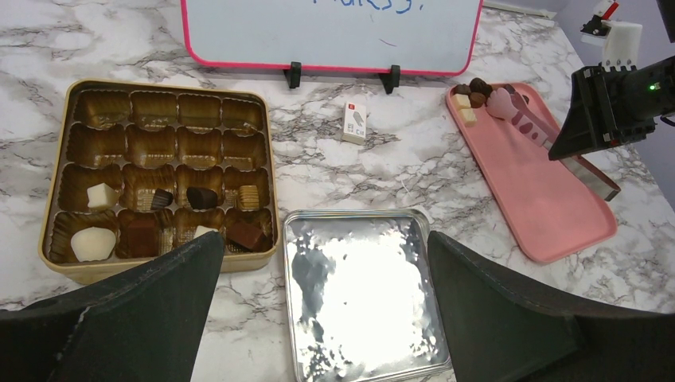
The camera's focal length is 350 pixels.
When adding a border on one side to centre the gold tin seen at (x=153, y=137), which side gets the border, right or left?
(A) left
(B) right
A
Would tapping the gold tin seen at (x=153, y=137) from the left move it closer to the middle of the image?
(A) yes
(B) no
A
